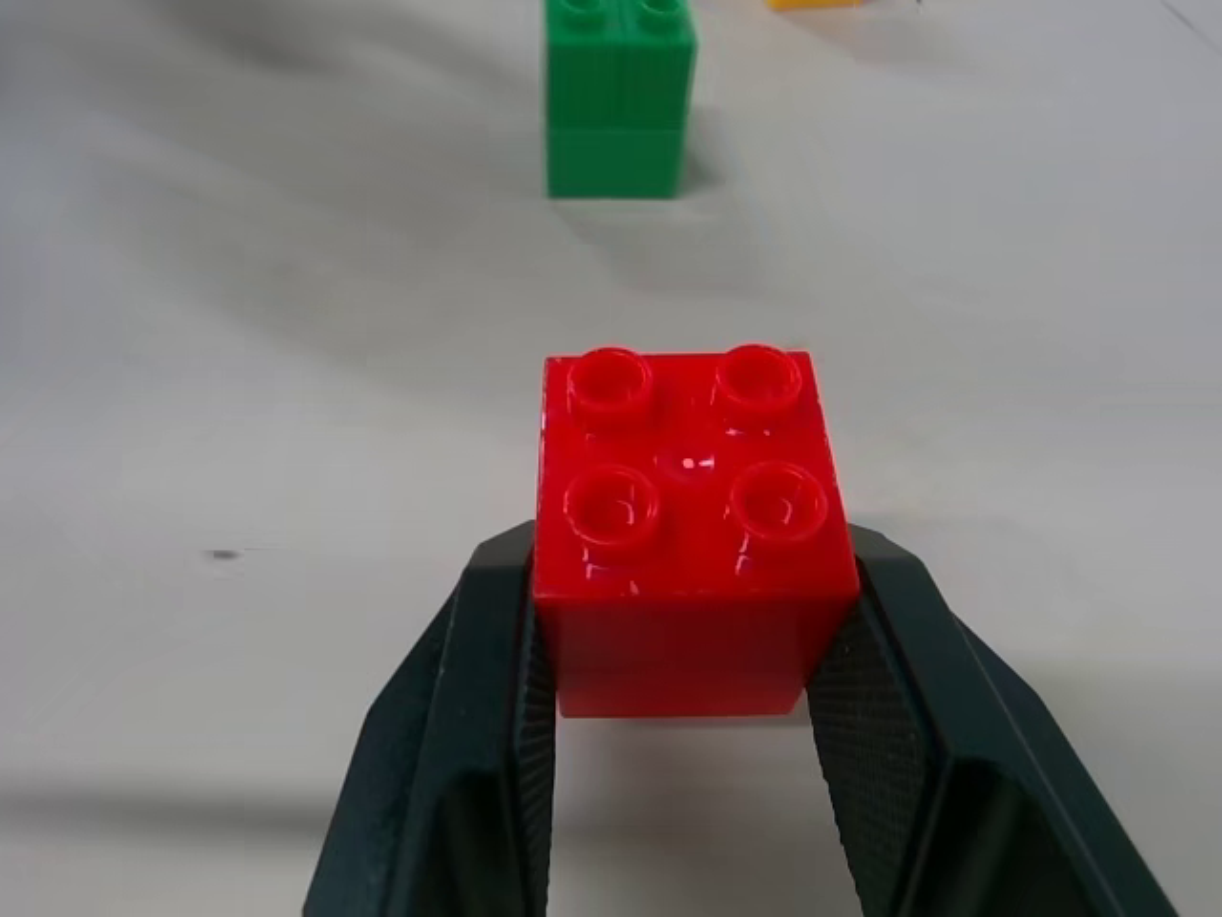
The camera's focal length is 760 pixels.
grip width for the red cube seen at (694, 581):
3.1 centimetres
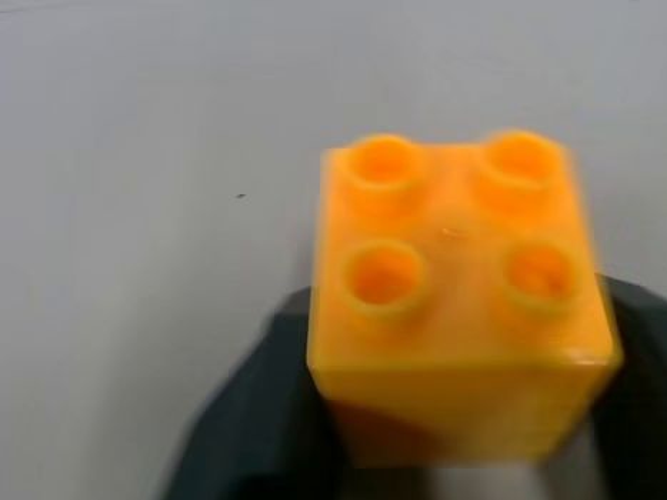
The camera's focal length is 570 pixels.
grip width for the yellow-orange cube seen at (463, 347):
3.6 centimetres
